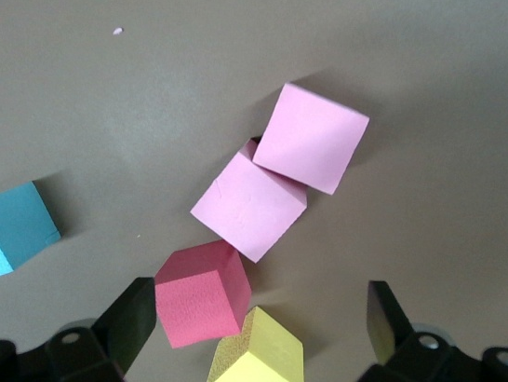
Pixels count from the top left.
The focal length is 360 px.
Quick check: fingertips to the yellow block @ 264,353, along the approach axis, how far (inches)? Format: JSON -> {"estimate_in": 5}
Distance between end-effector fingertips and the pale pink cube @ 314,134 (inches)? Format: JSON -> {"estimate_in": 5}
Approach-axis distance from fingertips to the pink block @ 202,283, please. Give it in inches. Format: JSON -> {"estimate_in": 4}
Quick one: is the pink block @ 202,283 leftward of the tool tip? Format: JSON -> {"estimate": true}
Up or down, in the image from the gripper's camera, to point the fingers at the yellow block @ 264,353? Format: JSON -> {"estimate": "down"}
